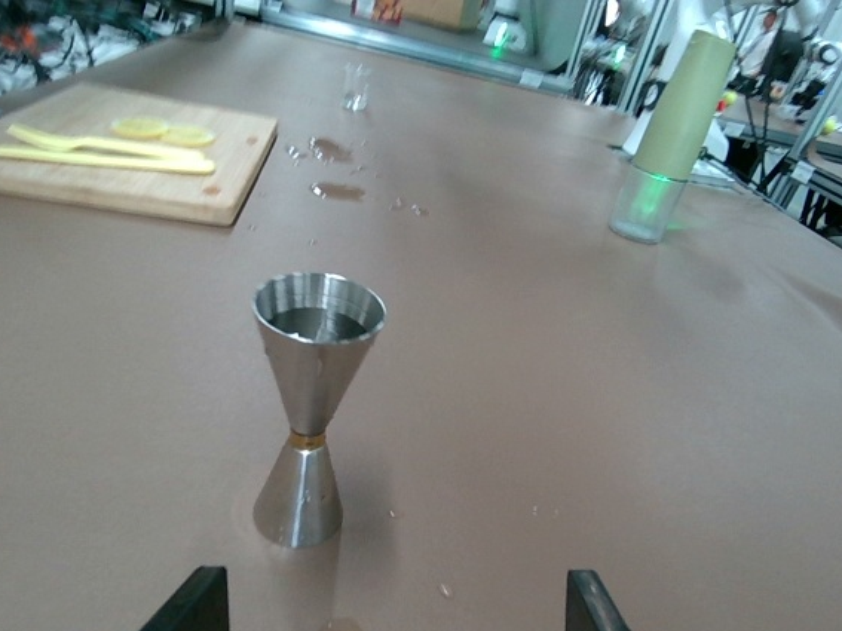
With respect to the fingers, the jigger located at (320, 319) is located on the left.
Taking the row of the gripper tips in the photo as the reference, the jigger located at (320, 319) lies above it.
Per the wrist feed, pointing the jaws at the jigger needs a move up.
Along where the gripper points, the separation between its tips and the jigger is 6 cm.
